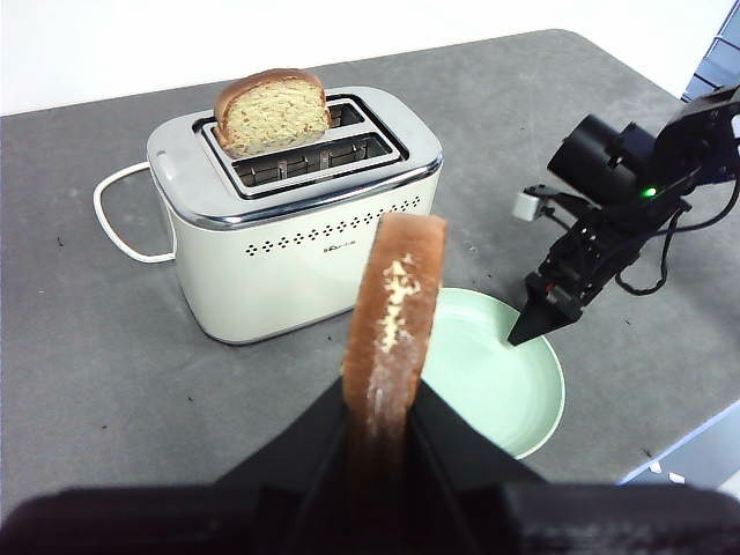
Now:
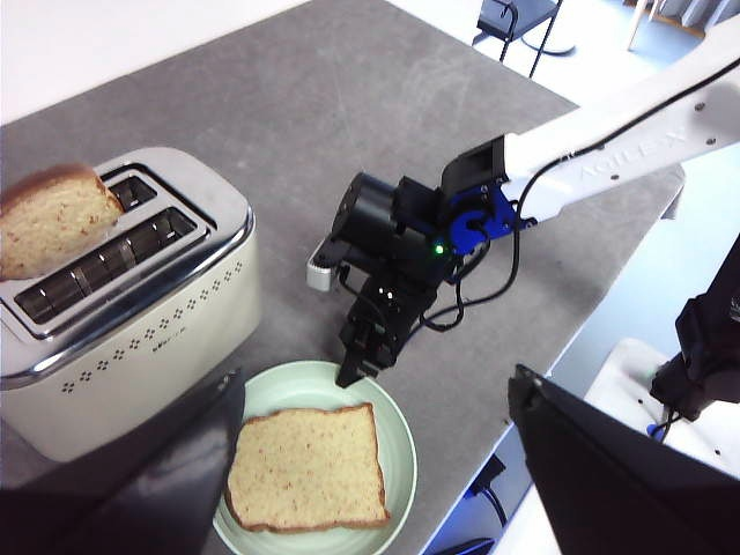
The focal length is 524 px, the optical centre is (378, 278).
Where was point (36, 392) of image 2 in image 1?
[225, 241]
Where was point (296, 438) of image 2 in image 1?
hidden
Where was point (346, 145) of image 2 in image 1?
[528, 155]
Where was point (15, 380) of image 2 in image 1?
[212, 222]
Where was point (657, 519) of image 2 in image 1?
on the gripper
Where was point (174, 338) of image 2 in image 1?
[344, 247]
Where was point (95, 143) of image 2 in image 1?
hidden
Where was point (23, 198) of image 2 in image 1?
[264, 83]
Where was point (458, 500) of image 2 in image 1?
hidden
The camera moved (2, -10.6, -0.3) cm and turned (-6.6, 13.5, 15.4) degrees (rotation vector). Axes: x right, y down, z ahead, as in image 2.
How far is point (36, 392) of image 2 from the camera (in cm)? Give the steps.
In image 1: (225, 241)
Lens distortion: small
With the camera's turn undone = (225, 241) rotated by (6.6, -13.5, -15.4) degrees = (63, 238)
Shift in y = 238 - 392 = -154 px
Pixels from centre = 238 - 278 = -40 px
Depth = (focal length * move down - pixels from centre * move ahead) / shift = (524 * (-10.6) - (-40) * (-0.3)) / (-154) = (-5554.4 - 12) / (-154) = -5566.4 / (-154) = 36.1 cm
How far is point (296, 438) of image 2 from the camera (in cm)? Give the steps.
In image 1: hidden, so can't triangulate
Estimated depth ~ 51.2 cm
